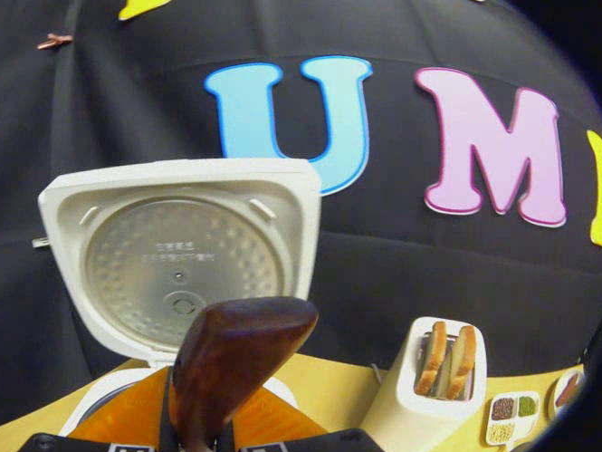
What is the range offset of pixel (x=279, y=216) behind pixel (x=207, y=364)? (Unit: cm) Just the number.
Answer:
17.2
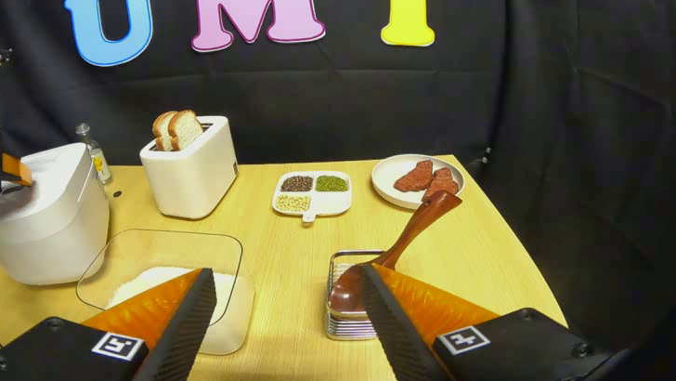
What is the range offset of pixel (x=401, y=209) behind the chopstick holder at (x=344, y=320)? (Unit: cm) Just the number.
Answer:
26.3
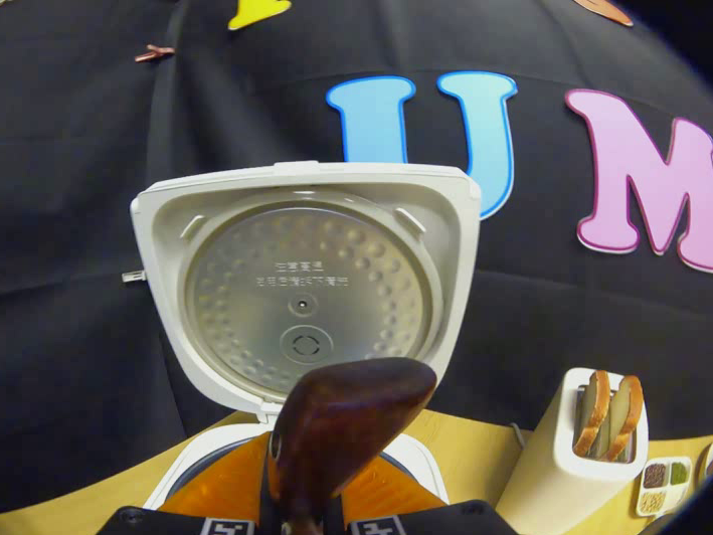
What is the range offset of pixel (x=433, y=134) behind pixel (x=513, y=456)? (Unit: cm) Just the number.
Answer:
11.3
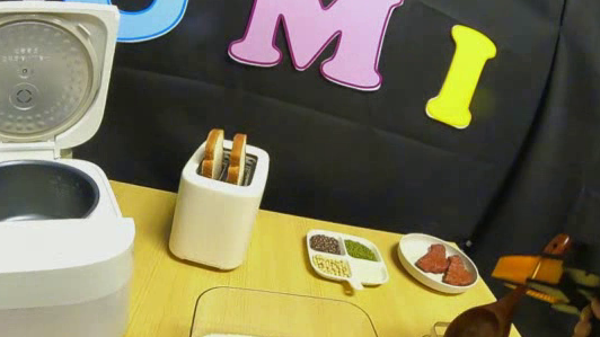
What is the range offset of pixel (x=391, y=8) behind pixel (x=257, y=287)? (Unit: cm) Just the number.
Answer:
15.3
